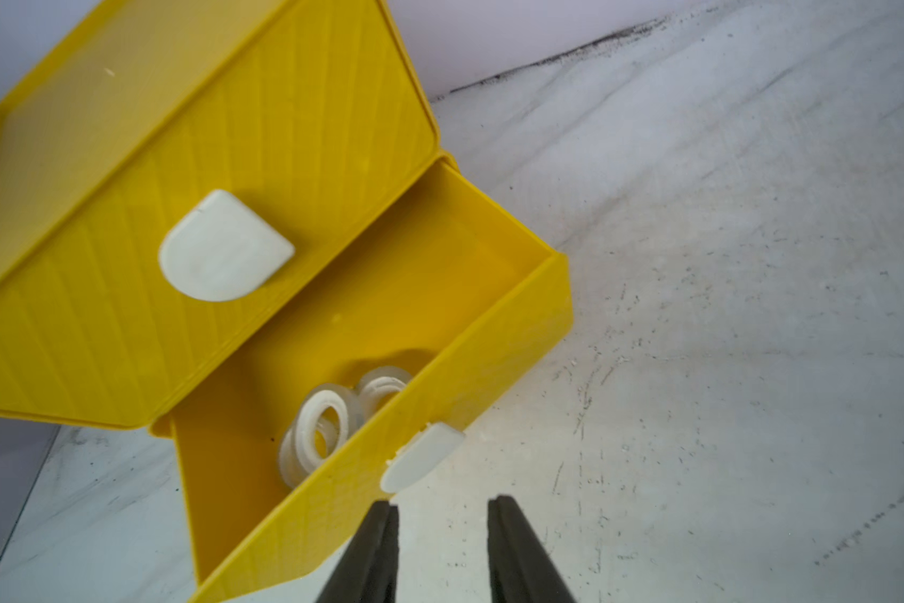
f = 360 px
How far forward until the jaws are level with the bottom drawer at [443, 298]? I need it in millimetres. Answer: Around 133 millimetres.
